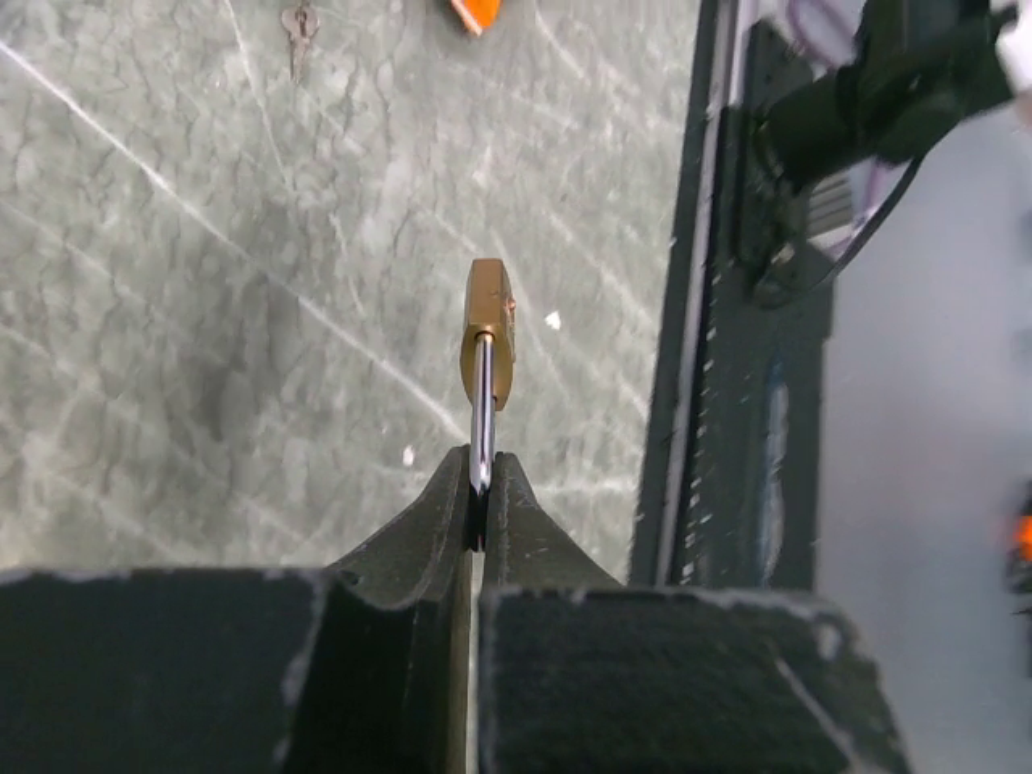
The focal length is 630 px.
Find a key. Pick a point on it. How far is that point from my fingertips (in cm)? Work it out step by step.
Where the fingertips would meet: pixel (488, 466), depth ~ 14.9 cm
Key: pixel (489, 337), depth ~ 14.5 cm
Ahead = object depth - fingertip depth = 14.5 - 14.9 = -0.4 cm
Right of the fingertips ~ 0.0 cm
Down from the fingertips ~ -3.0 cm
Straight-line distance = sqrt(ahead**2 + right**2 + down**2) = sqrt((-0.4)**2 + 0.0**2 + (-3.0)**2) = 3.0 cm
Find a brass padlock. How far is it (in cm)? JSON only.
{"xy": [489, 294], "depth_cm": 15.1}
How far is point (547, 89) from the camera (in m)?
0.35
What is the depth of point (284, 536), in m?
0.24
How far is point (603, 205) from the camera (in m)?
0.36
